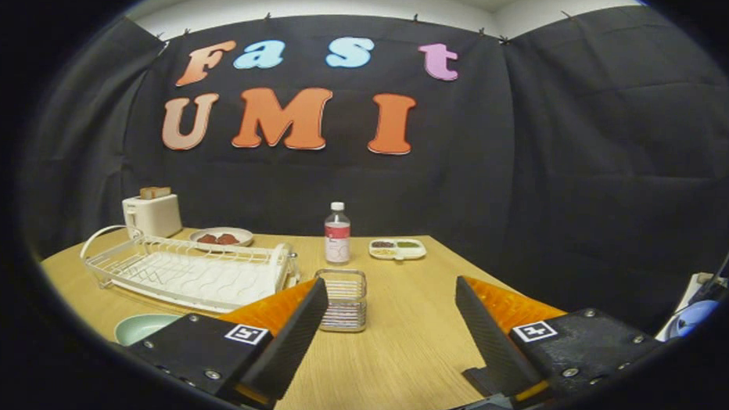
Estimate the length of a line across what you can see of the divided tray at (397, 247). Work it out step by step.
Physical span ~ 16.3 cm
Edge pixels: (368, 249), (425, 249)
Span in the image = 425 - 368 = 57 px
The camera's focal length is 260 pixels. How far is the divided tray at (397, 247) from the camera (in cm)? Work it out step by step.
Distance = focal length * physical span / span in the image = 260 * 16.3 / 57 = 74.4 cm
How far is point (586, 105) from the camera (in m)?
0.609
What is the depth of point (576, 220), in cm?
66.9
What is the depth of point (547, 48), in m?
0.695
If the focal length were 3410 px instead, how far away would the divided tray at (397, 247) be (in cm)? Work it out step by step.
Distance = focal length * physical span / span in the image = 3410 * 16.3 / 57 = 975.1 cm
